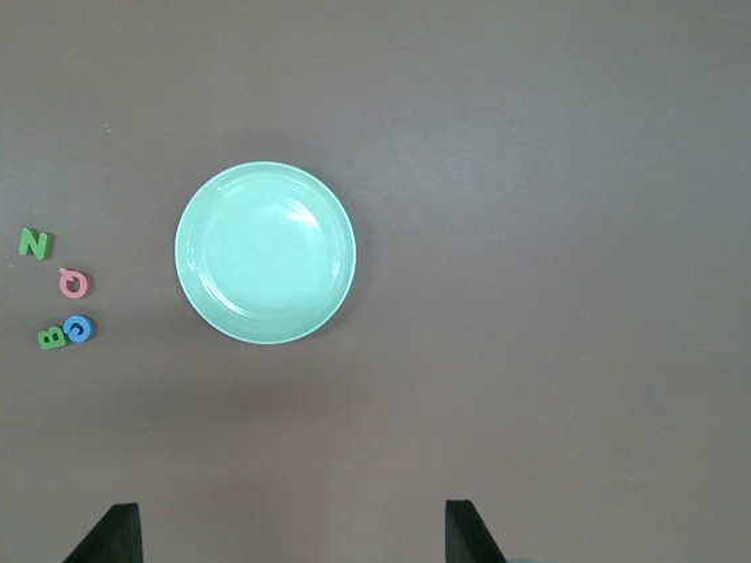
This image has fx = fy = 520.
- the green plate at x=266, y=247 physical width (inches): 8
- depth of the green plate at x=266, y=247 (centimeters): 59
